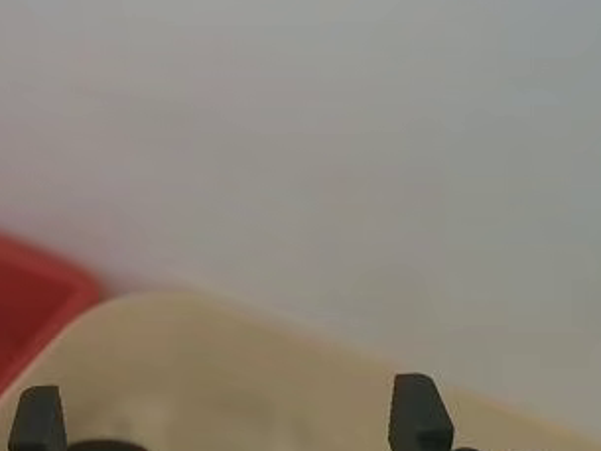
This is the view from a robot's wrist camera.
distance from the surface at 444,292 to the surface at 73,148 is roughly 179 millimeters
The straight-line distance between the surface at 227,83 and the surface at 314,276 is 94 millimeters.
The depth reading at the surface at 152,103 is 324 millimeters.
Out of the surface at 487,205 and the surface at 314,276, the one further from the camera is the surface at 314,276.
